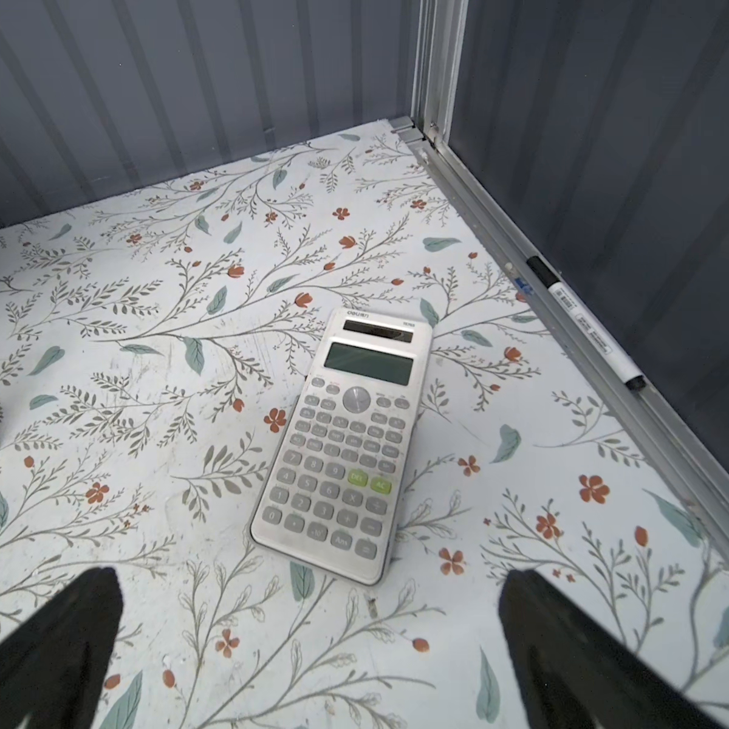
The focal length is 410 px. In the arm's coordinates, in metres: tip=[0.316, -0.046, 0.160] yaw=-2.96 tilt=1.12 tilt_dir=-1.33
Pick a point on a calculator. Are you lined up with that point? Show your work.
Calculator: at (325, 512)
Where the gripper would land if lowered straight down: (347, 647)
Offset right in the image ≈ -0.010 m
Offset up in the image ≈ 0.061 m
Image right, in the arm's axes = (cos(yaw), sin(yaw)) = (cos(-2.96), sin(-2.96)) = (-0.984, -0.181)
Image up, in the arm's axes = (-sin(yaw), cos(yaw)) = (0.181, -0.984)
Move = offset right * image right + offset up * image up = -0.010 * (-0.984, -0.181) + 0.061 * (0.181, -0.984) = (0.021, -0.058) m
Goal = tip + move = (0.316, -0.046) + (0.021, -0.058) = (0.337, -0.104) m
Length of the move = sqrt(0.021^2 + (-0.058)^2) = 0.062 m
Lined up (within 0.02 m)? 0.062 >= 0.02, so no
